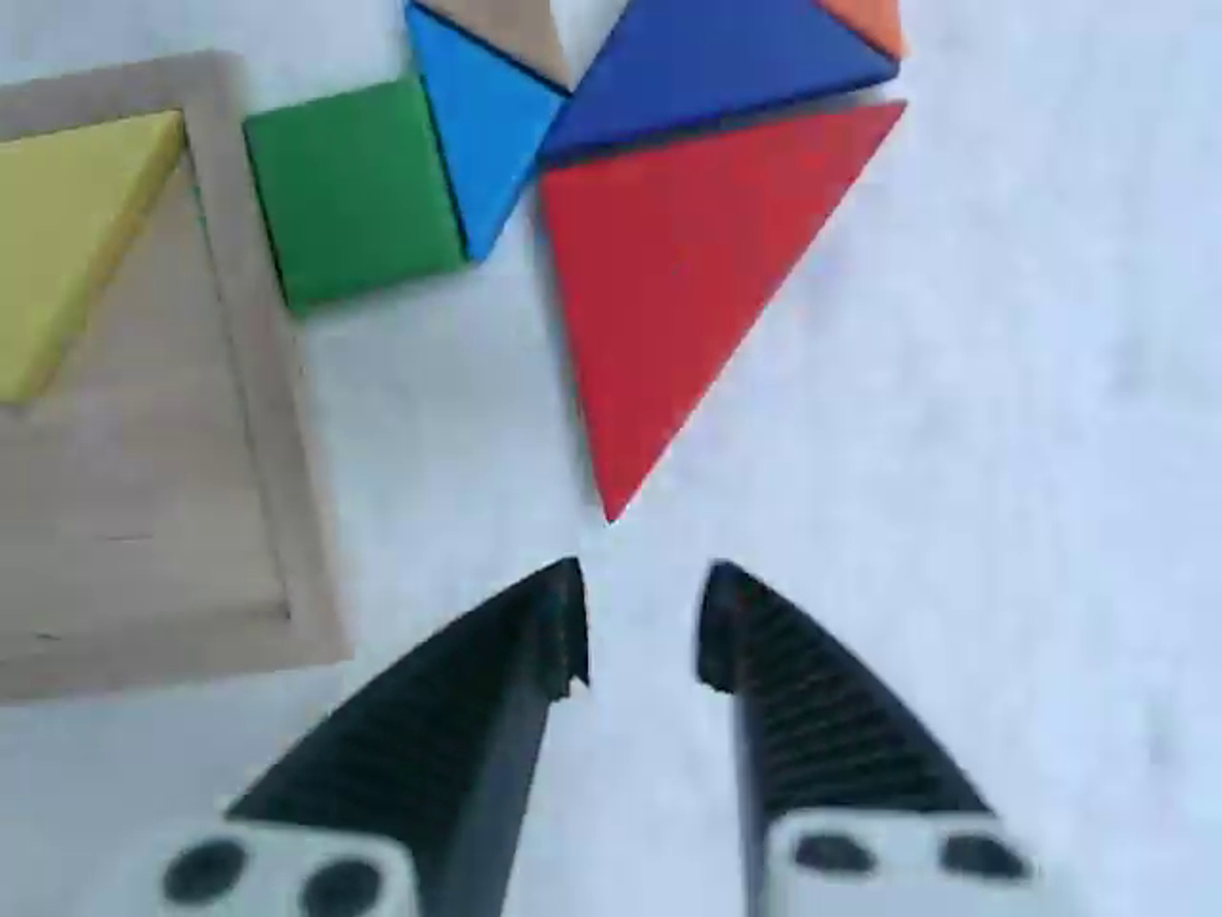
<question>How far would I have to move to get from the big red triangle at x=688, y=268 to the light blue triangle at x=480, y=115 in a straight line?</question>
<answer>about 5.0 cm</answer>
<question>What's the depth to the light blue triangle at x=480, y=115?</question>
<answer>about 16.8 cm</answer>
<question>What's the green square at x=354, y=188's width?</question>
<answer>about 3.6 cm</answer>
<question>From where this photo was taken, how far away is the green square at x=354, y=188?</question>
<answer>about 16.9 cm</answer>
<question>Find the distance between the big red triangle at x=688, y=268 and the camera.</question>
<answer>about 17.1 cm</answer>
